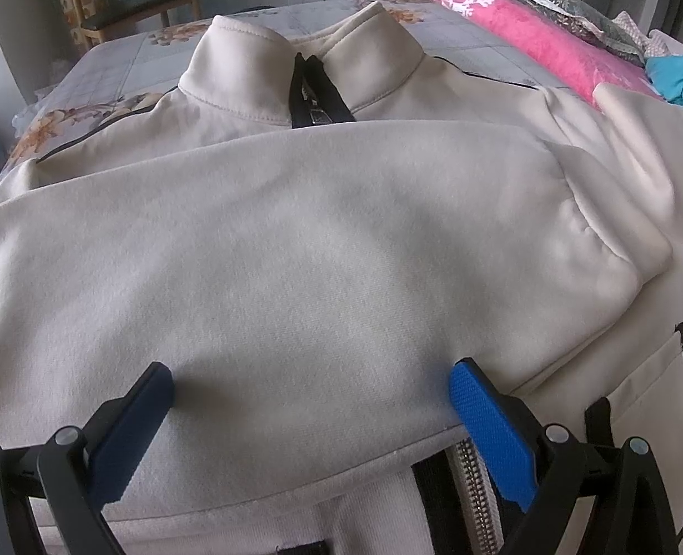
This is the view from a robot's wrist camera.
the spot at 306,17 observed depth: 13.7 inches.
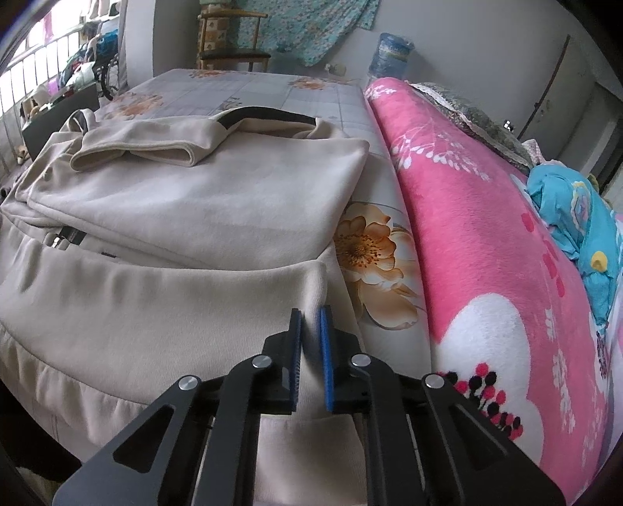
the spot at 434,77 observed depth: 52.7 inches.
